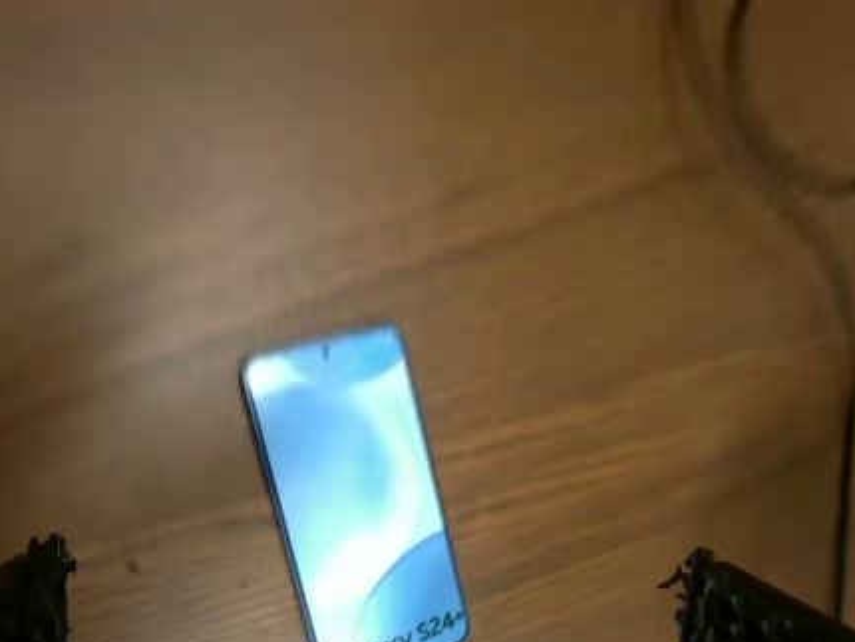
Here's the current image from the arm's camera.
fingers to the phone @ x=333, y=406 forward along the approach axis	178 mm.
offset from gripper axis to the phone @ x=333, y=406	21 mm to the left, 73 mm down.
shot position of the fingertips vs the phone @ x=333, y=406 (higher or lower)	Lower.
